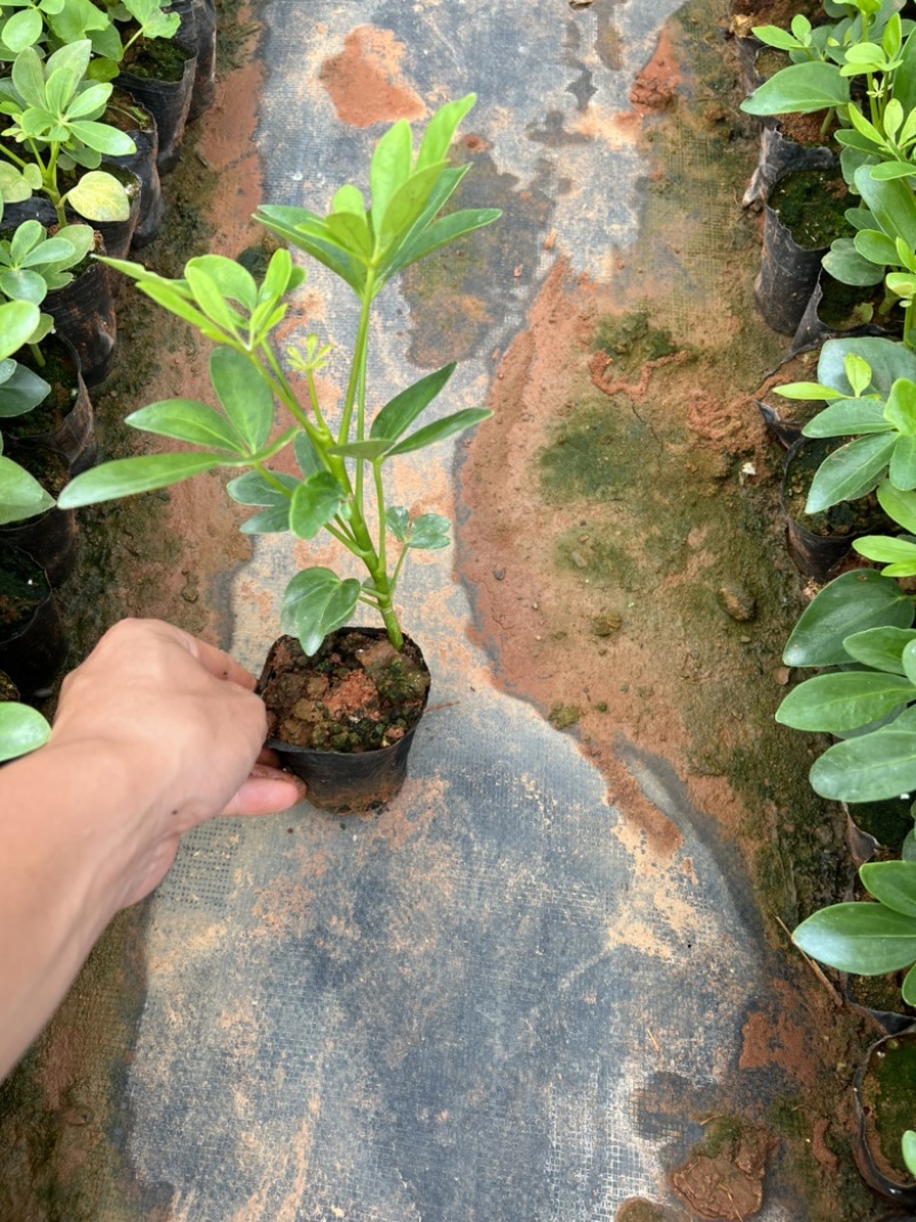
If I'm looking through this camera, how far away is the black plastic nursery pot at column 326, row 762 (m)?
About 0.736 m
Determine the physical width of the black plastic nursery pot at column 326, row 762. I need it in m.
About 0.084 m
